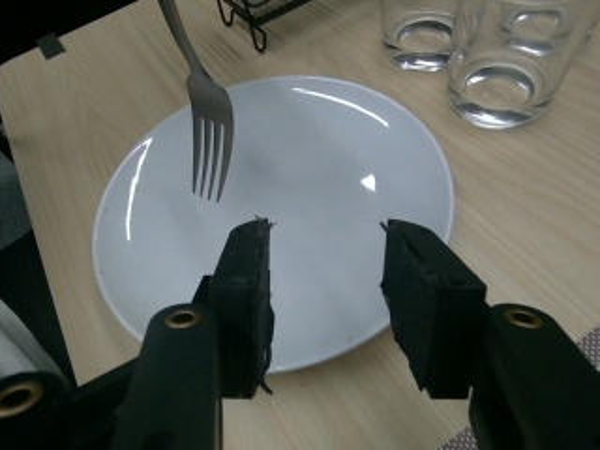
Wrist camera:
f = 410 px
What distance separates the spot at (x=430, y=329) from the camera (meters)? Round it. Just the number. 0.07
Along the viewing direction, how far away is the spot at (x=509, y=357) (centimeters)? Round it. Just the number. 6
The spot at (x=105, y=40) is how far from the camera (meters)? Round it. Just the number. 0.40
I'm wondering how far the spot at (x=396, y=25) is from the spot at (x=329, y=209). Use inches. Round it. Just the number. 6
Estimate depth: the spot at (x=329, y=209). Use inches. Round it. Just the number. 9
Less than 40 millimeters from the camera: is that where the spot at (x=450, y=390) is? no
